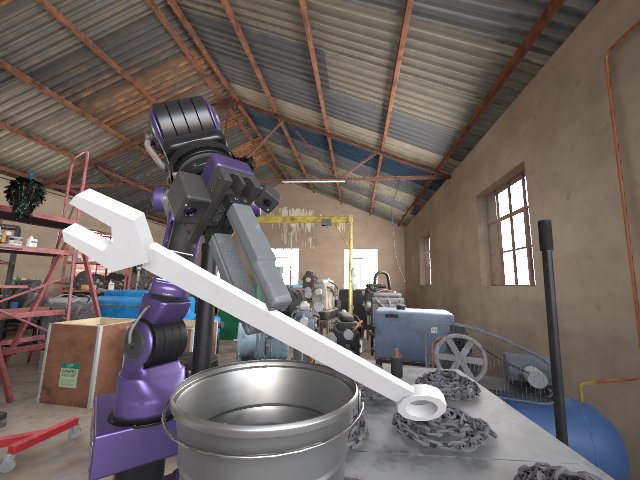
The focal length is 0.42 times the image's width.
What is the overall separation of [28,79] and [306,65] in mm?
4196

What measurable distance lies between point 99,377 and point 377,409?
2976mm

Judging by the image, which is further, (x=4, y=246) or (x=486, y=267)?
(x=486, y=267)

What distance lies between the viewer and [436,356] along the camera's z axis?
1706mm

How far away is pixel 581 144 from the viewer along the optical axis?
7.040ft

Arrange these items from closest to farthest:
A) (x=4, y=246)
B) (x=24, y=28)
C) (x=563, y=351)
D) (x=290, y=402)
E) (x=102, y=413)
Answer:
(x=290, y=402) → (x=102, y=413) → (x=563, y=351) → (x=4, y=246) → (x=24, y=28)

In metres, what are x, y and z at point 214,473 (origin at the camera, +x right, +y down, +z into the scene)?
(-0.120, 0.265, 0.323)

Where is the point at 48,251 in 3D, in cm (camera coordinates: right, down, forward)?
(-309.0, 13.1, 324.1)

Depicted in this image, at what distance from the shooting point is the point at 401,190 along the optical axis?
7078mm

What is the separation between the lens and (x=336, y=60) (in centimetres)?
373.6

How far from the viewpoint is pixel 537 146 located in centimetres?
267.0

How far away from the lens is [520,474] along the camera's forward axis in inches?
23.71

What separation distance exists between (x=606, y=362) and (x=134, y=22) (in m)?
6.578

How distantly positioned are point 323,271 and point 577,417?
29.512 feet

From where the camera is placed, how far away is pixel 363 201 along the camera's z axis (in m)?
9.373

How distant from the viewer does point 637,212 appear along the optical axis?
5.628ft

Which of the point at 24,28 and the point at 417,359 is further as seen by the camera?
the point at 24,28

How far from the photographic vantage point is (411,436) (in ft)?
2.493

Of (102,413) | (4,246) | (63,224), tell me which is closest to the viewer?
(102,413)

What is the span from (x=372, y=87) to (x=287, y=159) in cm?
493.0

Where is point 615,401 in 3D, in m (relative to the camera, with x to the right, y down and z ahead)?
(1.928, 1.054, 1.858)

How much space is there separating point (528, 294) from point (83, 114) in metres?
7.304

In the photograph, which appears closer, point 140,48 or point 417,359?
point 417,359
